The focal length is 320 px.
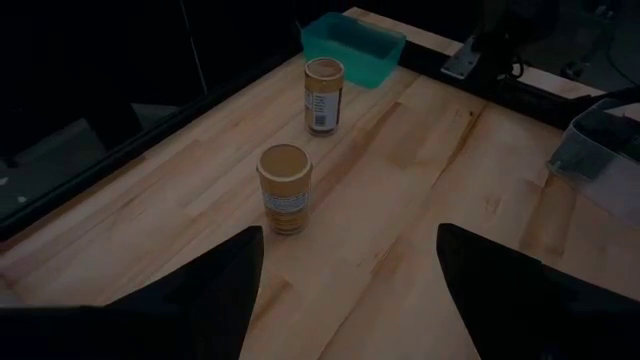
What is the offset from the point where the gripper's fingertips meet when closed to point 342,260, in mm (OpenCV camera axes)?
(15, 77, 293)

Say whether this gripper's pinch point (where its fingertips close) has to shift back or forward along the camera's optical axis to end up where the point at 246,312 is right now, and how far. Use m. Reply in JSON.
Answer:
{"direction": "back", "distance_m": 0.019}

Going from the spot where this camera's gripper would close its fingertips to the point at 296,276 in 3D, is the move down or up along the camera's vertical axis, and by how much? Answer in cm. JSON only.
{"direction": "down", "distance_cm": 9.3}

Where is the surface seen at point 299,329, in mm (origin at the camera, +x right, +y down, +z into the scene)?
(-25, 159, 349)

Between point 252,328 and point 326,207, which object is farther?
point 326,207

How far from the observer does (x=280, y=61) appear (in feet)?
2.226

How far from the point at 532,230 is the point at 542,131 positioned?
0.233 meters

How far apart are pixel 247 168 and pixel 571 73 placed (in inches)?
97.02

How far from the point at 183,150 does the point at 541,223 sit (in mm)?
540

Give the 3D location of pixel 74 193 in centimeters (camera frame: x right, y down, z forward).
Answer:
(-34.3, 1.5, 44.4)

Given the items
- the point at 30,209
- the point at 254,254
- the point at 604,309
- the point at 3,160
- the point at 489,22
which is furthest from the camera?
the point at 3,160

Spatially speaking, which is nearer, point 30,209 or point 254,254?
point 254,254

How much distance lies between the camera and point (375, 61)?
1.952 feet

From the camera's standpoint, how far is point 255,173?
1.598 feet

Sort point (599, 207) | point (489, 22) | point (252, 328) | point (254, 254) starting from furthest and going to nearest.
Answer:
point (489, 22) → point (599, 207) → point (252, 328) → point (254, 254)

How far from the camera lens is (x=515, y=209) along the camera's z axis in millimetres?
462

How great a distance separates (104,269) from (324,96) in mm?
362

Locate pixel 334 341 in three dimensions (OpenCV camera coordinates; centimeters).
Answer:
(1.3, 16.9, 34.2)

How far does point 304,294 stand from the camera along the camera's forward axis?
14.69 inches

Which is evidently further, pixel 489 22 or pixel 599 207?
pixel 489 22

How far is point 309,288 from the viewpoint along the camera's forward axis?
1.239 ft

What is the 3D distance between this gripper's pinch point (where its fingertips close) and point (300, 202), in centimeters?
26.6

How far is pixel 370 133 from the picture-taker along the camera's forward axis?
55.3 centimetres

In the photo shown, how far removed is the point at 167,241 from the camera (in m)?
0.410

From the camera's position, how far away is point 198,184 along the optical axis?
1.538ft

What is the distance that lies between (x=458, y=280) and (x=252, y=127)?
50.0 cm

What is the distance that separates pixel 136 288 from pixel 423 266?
34.2 centimetres
